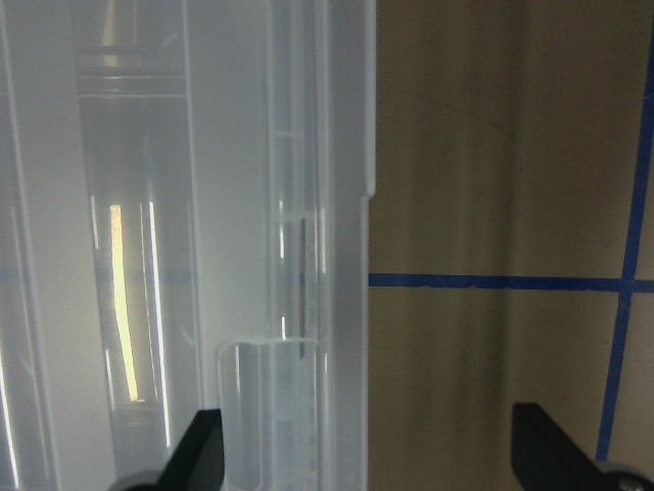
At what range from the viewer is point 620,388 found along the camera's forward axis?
37.0 cm

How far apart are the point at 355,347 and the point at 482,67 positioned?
242mm

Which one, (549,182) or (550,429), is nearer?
(550,429)

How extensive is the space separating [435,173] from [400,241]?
5.6cm

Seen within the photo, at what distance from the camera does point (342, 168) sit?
0.162 m

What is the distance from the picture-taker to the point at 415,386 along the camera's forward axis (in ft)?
1.221

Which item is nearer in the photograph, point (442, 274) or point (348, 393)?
point (348, 393)

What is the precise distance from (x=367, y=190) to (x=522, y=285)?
240 mm

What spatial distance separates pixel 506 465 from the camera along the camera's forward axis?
0.384 m

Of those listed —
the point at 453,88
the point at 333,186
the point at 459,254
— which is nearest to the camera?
the point at 333,186

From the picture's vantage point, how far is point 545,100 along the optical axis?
33.2cm

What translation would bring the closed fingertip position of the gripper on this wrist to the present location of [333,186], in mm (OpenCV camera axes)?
(-10, -78, 2)

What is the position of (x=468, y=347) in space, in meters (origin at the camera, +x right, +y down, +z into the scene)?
(0.107, 0.078, 0.366)

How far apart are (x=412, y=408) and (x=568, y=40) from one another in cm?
29.1

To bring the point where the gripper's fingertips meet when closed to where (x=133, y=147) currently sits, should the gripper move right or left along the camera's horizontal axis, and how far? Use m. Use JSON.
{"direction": "left", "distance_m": 0.150}

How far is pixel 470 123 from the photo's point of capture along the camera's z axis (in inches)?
13.20

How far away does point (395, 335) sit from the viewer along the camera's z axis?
36.5cm

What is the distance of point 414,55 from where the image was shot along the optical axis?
1.075ft

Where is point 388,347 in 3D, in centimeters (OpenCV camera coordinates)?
(4.6, 7.8, 36.7)

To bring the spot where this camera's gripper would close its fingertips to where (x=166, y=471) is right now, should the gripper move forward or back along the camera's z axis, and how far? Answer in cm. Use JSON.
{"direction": "back", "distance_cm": 4.8}

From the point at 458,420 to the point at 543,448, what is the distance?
27.1cm

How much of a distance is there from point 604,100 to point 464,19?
0.114 meters

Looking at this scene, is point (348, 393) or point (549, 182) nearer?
point (348, 393)

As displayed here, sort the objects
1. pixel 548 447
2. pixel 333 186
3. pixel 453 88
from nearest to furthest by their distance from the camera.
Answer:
1. pixel 548 447
2. pixel 333 186
3. pixel 453 88

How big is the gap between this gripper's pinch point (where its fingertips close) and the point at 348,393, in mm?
18

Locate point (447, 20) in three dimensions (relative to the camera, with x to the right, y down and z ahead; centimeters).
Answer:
(8.0, -15.3, 32.3)

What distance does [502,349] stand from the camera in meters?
0.366
